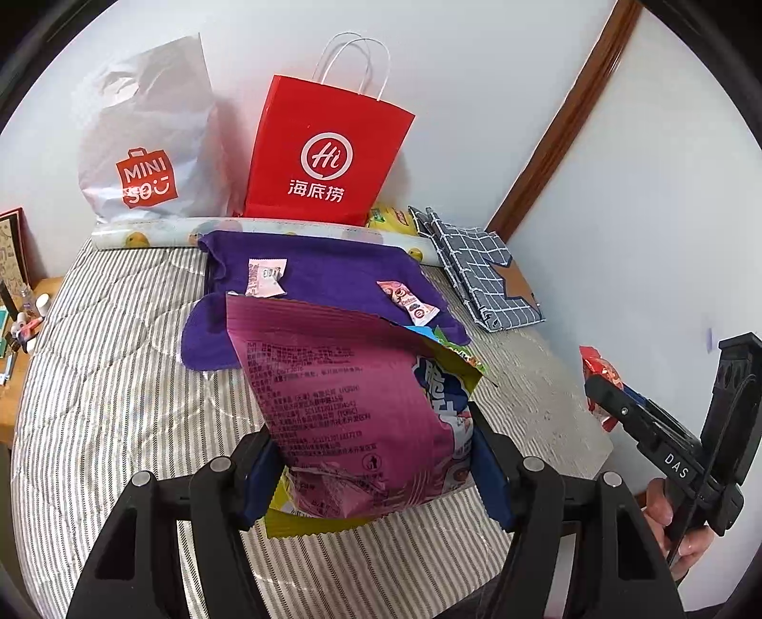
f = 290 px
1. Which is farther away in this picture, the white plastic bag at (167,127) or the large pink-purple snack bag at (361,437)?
The white plastic bag.
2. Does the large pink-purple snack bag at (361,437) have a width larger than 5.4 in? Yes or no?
No.
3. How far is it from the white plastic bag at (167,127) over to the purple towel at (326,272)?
12.9 in.
